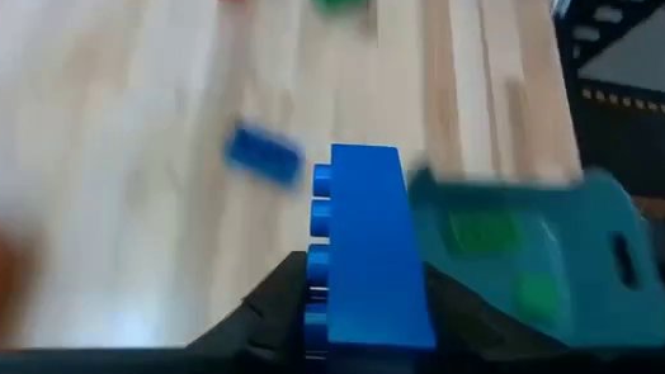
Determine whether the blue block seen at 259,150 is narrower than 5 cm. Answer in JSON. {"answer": true}
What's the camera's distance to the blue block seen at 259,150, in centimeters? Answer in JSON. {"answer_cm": 35}
